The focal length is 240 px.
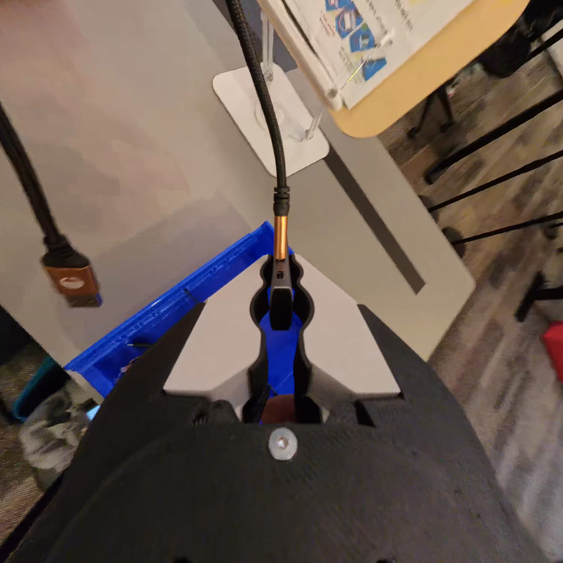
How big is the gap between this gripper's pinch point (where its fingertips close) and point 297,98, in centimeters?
52.0

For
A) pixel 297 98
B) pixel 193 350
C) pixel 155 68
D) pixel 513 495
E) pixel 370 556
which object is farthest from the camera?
pixel 513 495

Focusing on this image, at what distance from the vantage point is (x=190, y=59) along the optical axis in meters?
0.437

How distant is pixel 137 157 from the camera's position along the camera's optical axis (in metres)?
0.380

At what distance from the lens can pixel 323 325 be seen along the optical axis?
0.084m

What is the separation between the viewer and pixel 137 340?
33.9 cm

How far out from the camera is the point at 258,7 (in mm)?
511

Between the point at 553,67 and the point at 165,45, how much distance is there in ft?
15.436

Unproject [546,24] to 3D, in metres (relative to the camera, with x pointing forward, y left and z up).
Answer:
(1.249, -1.401, 1.361)

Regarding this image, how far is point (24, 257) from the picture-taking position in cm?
31.2

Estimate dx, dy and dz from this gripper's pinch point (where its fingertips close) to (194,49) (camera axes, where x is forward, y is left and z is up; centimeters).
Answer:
(29.0, 16.3, 42.0)

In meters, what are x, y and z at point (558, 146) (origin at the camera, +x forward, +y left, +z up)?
(2.542, -2.981, 1.450)

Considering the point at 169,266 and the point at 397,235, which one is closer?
the point at 169,266

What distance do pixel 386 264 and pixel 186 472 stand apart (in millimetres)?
556

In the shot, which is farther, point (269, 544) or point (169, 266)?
point (169, 266)

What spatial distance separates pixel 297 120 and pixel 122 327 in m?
0.499

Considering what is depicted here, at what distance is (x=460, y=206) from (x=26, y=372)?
8.496 ft

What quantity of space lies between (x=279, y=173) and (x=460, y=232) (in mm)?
2128

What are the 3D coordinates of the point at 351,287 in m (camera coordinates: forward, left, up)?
(0.491, -0.145, -0.012)

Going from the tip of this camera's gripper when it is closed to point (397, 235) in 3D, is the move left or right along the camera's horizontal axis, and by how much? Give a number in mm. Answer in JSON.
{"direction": "right", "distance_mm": 273}

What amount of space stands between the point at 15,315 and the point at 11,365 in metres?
0.788

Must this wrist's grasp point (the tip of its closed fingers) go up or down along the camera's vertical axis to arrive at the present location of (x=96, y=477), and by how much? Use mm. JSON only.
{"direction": "down", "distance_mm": 55}

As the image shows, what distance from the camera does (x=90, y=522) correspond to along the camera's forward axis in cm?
4.0

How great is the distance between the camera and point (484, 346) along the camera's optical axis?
164.8 cm

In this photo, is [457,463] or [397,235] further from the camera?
[397,235]

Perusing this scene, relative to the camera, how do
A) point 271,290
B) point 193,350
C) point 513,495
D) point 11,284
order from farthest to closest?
point 513,495
point 11,284
point 271,290
point 193,350

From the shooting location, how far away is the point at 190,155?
16.20 inches
